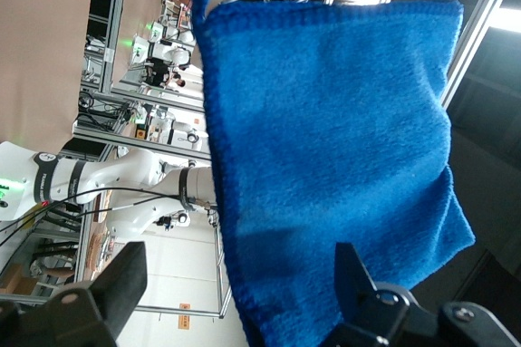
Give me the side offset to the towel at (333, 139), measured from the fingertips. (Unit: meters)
Right by 0.041 meters.
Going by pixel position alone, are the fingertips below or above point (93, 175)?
Below.
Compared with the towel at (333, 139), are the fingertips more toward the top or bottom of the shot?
Bottom.
